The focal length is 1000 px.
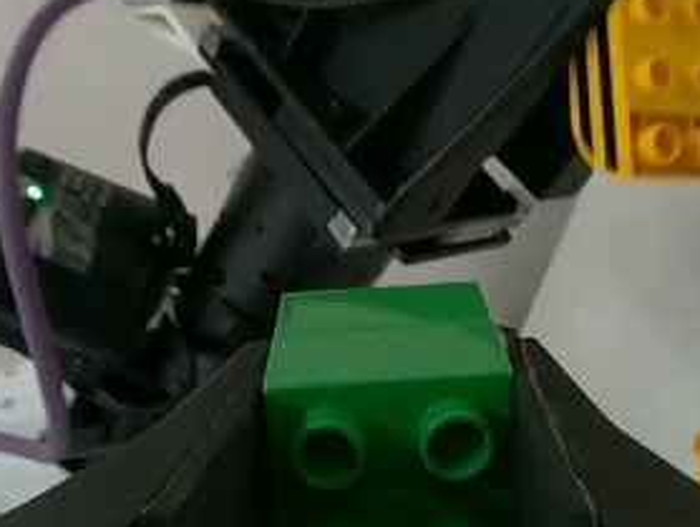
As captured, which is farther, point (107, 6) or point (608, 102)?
point (107, 6)

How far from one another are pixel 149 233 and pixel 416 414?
0.217 meters

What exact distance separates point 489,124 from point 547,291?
1.635 ft

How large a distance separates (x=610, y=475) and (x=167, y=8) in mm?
256

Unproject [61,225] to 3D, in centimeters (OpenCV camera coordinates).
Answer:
(-8.8, -1.2, 31.4)

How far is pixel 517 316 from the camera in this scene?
32.96 inches

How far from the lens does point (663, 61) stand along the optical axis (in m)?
0.220

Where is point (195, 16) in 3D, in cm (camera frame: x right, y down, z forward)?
(-4.8, -7.7, 31.5)

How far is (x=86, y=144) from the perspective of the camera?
756 millimetres

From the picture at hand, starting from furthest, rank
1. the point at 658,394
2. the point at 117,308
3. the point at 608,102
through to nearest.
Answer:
the point at 658,394
the point at 117,308
the point at 608,102

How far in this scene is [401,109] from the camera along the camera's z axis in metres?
0.252

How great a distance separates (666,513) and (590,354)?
550 millimetres

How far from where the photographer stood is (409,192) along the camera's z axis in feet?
0.799

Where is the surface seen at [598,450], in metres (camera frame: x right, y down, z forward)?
(0.025, 0.018, 0.097)

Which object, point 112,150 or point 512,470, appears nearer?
point 512,470

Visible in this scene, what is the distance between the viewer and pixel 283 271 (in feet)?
0.999

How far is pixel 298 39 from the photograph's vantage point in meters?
0.270

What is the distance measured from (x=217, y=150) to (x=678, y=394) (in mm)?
414

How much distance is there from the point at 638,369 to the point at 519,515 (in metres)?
0.443

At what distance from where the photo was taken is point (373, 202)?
0.815 ft

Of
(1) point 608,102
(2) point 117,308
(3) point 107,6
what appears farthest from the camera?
(3) point 107,6

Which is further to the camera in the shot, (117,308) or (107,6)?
(107,6)

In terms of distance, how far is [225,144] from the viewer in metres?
0.768
